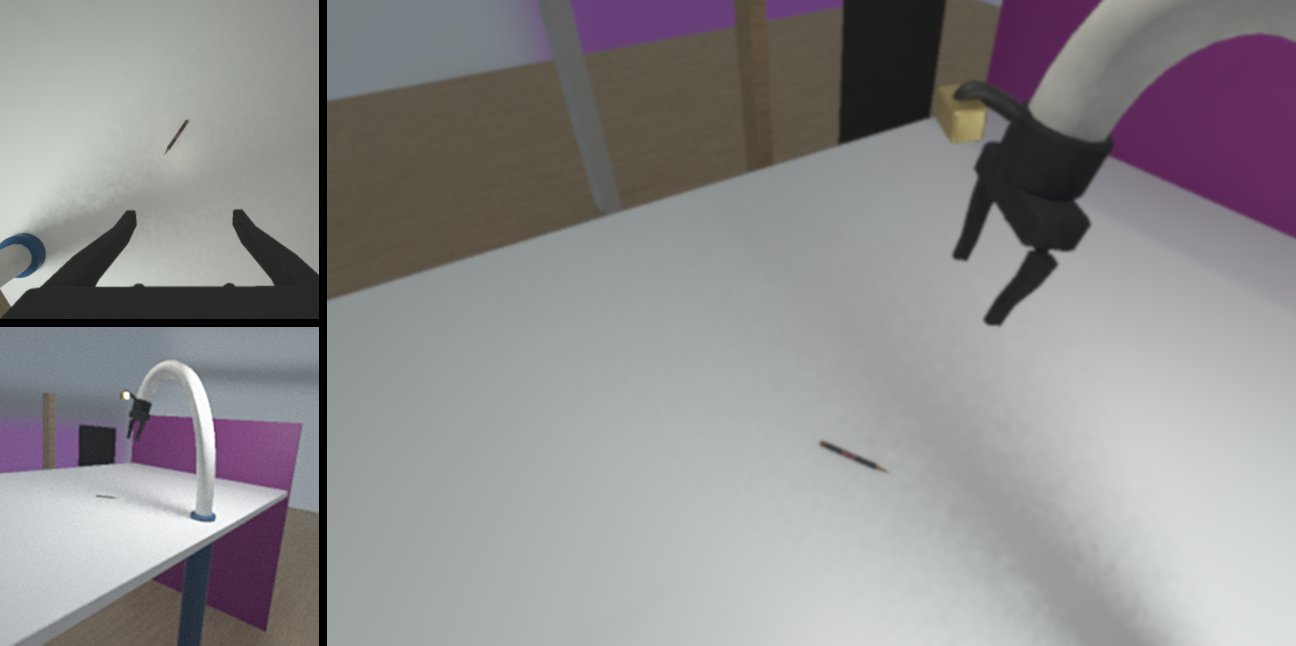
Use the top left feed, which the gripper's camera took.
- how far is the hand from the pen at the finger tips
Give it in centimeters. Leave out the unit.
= 25.1
